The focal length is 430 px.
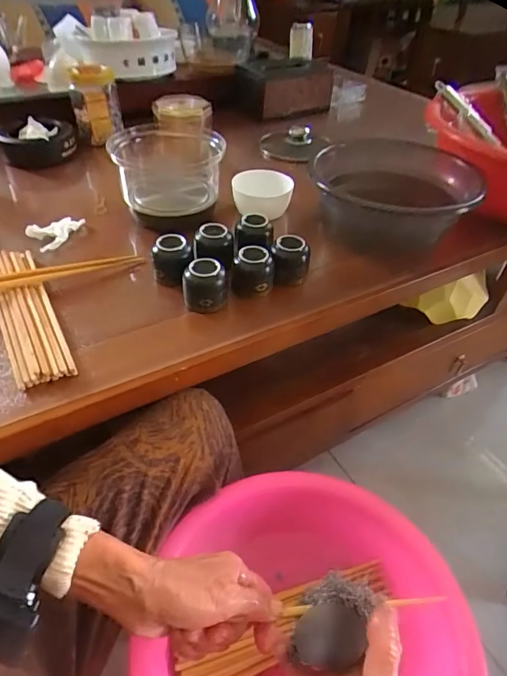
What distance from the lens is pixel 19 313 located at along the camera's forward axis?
0.490 metres

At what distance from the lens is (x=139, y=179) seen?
0.694 meters

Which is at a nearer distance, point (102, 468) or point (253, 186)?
point (102, 468)

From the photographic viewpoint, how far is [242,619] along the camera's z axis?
1.055ft

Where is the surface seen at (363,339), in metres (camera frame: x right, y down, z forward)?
(0.201, 0.003, 0.793)

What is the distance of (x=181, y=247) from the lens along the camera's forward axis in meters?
0.543

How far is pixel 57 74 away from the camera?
2.731 feet

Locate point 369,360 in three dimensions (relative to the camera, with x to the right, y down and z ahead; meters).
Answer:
(0.203, 0.040, 0.757)

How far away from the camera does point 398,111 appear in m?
1.231

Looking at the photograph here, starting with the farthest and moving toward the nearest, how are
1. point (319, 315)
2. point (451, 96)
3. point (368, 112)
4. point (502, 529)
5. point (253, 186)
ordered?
point (368, 112) → point (502, 529) → point (451, 96) → point (253, 186) → point (319, 315)

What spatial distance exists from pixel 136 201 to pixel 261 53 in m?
0.838

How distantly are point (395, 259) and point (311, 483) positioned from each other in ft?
1.095

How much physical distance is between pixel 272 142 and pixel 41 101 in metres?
0.480

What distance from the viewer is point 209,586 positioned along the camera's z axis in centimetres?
30.2

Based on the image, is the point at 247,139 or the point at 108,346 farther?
the point at 247,139

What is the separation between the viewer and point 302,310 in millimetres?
536

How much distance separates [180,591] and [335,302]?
1.236ft

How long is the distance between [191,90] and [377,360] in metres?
0.760

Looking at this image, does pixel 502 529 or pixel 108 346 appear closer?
pixel 108 346

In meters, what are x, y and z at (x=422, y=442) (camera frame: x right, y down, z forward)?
(0.375, 0.232, 0.961)

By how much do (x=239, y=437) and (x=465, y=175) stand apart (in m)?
0.493

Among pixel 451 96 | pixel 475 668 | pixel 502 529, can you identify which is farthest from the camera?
pixel 502 529

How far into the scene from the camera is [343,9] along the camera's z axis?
7.647ft
